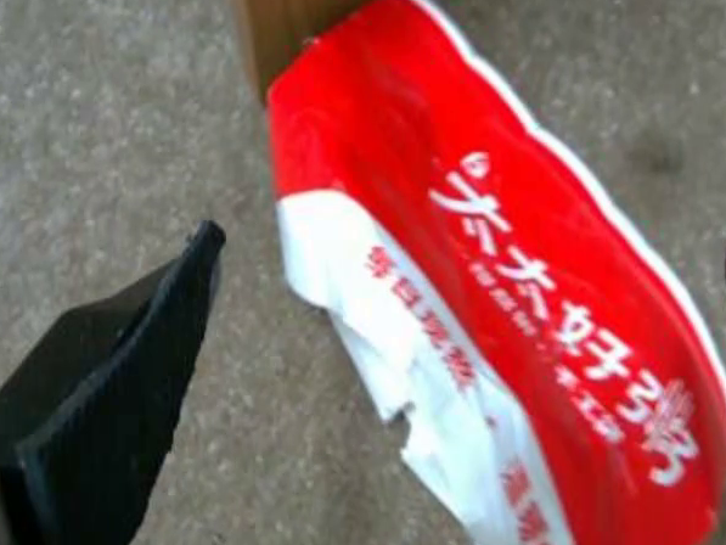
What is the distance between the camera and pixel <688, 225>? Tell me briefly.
Its depth is about 20.4 cm.
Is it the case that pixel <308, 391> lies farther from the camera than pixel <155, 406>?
yes
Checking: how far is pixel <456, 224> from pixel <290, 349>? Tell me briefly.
roughly 6.5 cm
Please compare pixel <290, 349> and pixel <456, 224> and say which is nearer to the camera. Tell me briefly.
Pixel <456, 224>.
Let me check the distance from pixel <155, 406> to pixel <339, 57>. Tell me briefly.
approx 11.0 cm
